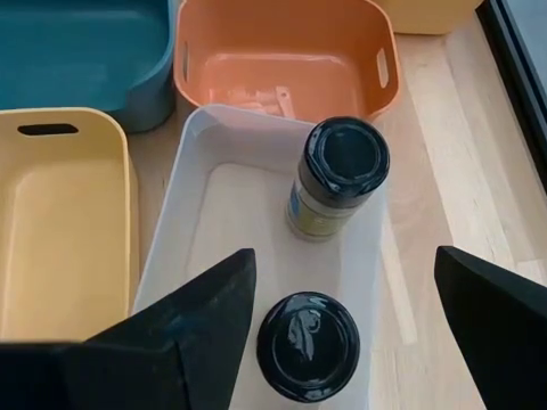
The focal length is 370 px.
Query: What distance is pixel x=155, y=52 from the camera at? Tell me briefly.
Result: Approximately 32 cm.
Query: What is the depth value of pixel x=71, y=257? Tell me briefly.
Result: Close to 26 cm.
Query: Depth reading at pixel x=177, y=23? Tell me briefly.
Result: Pixel x=177, y=23 sits about 24 cm away.
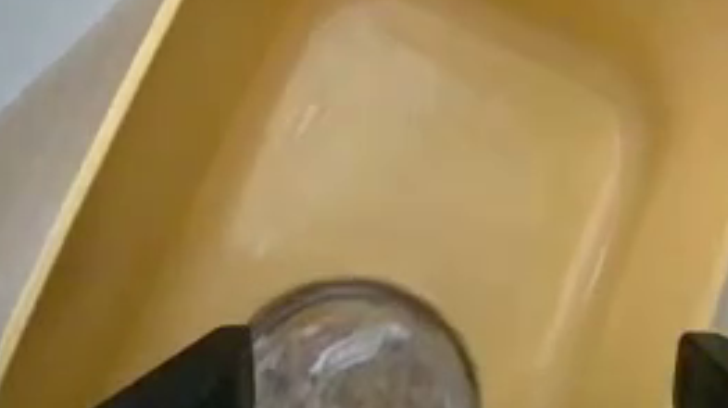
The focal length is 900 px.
Query: What distance is pixel x=284, y=267 from the camera at? Tell me briefly.
Result: Approximately 18 cm.
Query: What is the depth value of pixel x=571, y=367? Tell me briefly.
Result: Close to 19 cm.
Query: Depth reading at pixel x=579, y=65? Tell me briefly.
Result: Pixel x=579, y=65 sits about 19 cm away.
